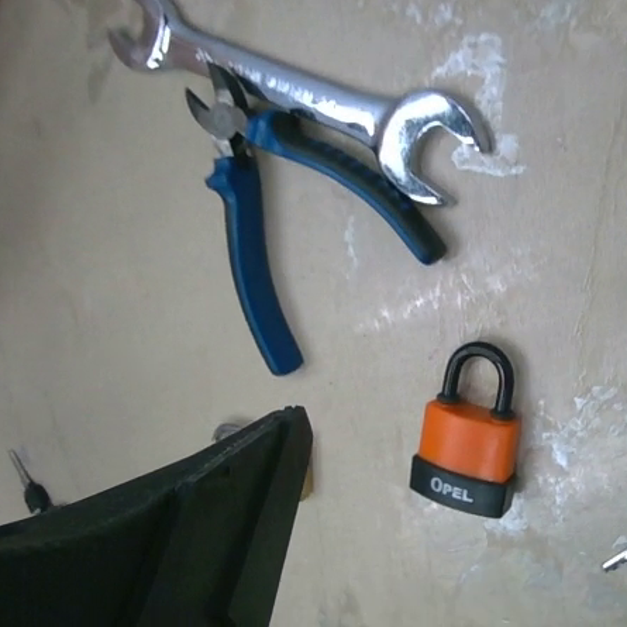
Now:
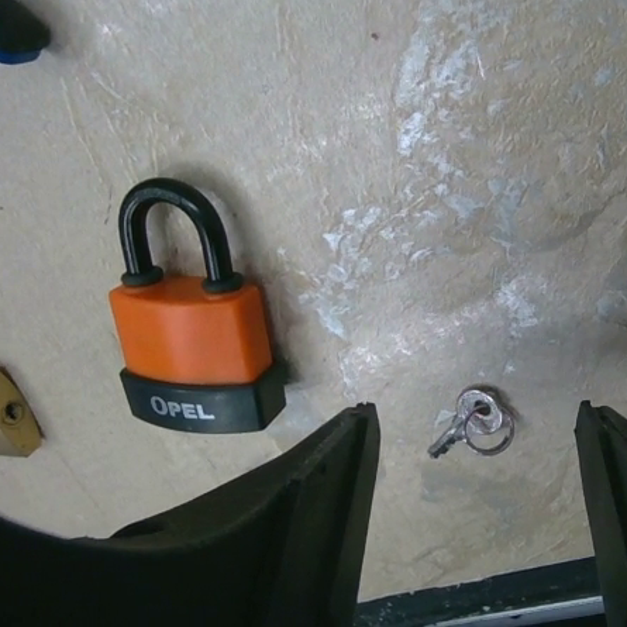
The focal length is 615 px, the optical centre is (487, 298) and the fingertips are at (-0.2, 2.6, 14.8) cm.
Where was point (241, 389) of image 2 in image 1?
[495, 486]
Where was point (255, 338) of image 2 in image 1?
[510, 454]
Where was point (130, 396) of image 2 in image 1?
[415, 473]
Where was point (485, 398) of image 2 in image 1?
out of view
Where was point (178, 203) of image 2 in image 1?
[492, 359]
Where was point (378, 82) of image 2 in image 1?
out of view
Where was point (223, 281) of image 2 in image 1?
[503, 412]
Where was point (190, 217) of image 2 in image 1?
[497, 369]
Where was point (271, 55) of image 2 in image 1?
[577, 289]
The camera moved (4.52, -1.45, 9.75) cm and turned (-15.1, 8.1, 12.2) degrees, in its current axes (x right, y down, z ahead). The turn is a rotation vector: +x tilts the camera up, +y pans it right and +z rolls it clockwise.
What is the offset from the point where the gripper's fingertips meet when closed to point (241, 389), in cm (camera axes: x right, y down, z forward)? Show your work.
In image 1: (495, 486)
Lens distortion: small
Without the rotation = (495, 486) rotated by (15.1, -8.1, -12.2) degrees = (431, 323)
Disparity in x = 431 − 241 = 190 px
Pixels from centre = 431 − 487 = -56 px
Depth = (focal length × move right − pixels from centre × move ahead) / disparity = (615 × 4.52 − (-56) × 9.75) / 190 = (2779.8 − (-546)) / 190 = 3325.8 / 190 = 17.5 cm
Right of the camera = (x − centre x) × depth / focal length = (241 − 487) × 17.5 / 615 = -7.0 cm
Down from the camera = (y − centre y) × depth / focal length = (389 − 298) × 17.5 / 615 = 2.6 cm
Offset = (right, down, depth) − fingertips = (-7.0, 2.6, 17.5) − (-0.2, 2.6, 14.8) = (-6.8, 0.0, 2.7) cm
Between the fingers? no
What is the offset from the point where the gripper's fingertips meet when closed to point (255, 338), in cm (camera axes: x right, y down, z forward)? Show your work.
In image 1: (510, 454)
Lens distortion: small
Without the rotation = (510, 454) rotated by (15.1, -8.1, -12.2) degrees = (438, 291)
Disparity in x = 438 − 255 = 183 px
Pixels from centre = 438 − 487 = -49 px
Depth = (focal length × move right − pixels from centre × move ahead) / disparity = (615 × 4.52 − (-49) × 9.75) / 183 = (2779.8 − (-477.75)) / 183 = 3257.55 / 183 = 17.8 cm
Right of the camera = (x − centre x) × depth / focal length = (255 − 487) × 17.8 / 615 = -6.7 cm
Down from the camera = (y − centre y) × depth / focal length = (338 − 298) × 17.8 / 615 = 1.2 cm
Offset = (right, down, depth) − fingertips = (-6.7, 1.2, 17.8) − (-0.2, 2.6, 14.8) = (-6.5, -1.4, 3.0) cm
Between the fingers? no
